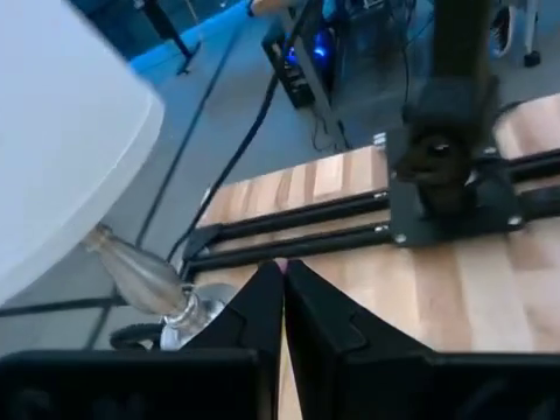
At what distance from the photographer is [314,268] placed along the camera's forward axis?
48.7 cm

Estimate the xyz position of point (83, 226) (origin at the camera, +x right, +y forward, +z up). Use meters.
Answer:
(-0.116, 0.213, -0.010)

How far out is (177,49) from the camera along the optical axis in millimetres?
4136

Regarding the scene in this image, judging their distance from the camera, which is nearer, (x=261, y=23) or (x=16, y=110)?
(x=16, y=110)

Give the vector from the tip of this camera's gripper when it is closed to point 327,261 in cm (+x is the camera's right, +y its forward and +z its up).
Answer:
(5.7, 37.6, -4.6)

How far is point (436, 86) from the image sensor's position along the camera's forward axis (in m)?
0.33

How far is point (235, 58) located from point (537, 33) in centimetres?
252.1

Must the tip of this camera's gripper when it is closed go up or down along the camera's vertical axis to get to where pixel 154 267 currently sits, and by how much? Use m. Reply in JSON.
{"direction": "down", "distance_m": 0.039}

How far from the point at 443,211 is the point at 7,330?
2.89m

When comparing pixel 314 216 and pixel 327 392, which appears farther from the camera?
pixel 314 216

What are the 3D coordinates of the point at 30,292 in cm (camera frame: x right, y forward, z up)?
(-178.2, 254.2, -58.9)

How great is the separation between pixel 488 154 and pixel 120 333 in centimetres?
51.2

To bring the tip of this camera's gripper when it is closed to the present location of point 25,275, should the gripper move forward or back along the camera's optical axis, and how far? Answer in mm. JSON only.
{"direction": "forward", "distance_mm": 91}

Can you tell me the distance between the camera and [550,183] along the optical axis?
41.5 cm

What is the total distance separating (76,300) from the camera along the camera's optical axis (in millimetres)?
2207

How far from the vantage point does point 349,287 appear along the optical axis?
445mm

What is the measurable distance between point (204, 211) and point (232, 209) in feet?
0.19

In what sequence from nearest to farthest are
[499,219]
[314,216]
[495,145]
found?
[499,219] < [495,145] < [314,216]

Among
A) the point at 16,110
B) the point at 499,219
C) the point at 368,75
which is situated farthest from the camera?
the point at 368,75

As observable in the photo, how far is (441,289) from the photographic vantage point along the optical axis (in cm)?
39.6

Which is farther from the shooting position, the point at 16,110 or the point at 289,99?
the point at 289,99

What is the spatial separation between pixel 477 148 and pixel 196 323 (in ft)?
1.11

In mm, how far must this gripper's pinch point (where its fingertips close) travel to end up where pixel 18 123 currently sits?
189

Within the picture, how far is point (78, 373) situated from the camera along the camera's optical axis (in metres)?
0.03

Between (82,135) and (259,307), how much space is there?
0.20 meters

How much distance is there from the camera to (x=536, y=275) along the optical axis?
14.40 inches

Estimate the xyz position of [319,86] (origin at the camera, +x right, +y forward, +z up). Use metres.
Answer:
(0.141, 1.424, 0.457)
